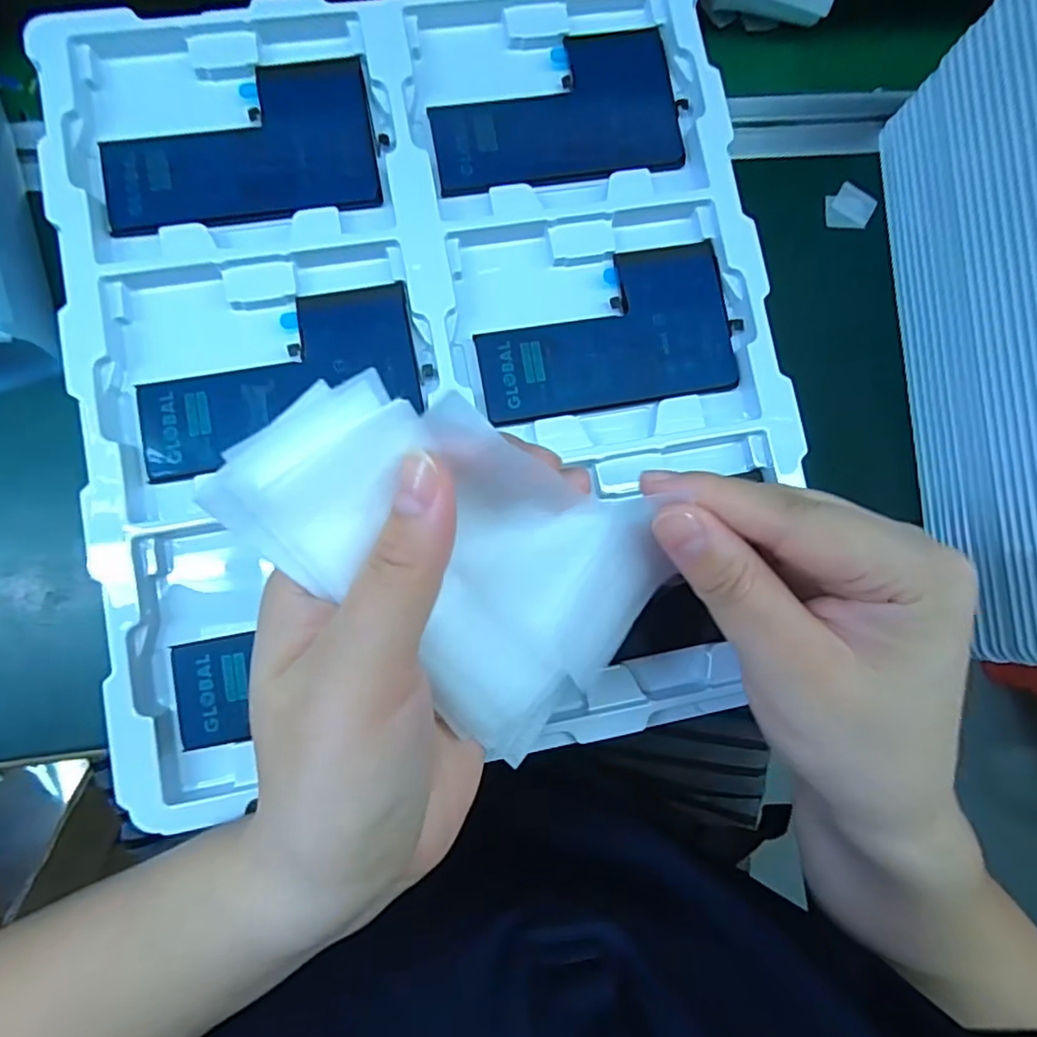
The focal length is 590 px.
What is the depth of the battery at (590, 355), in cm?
24.9
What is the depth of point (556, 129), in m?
0.26
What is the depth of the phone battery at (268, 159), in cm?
24.5
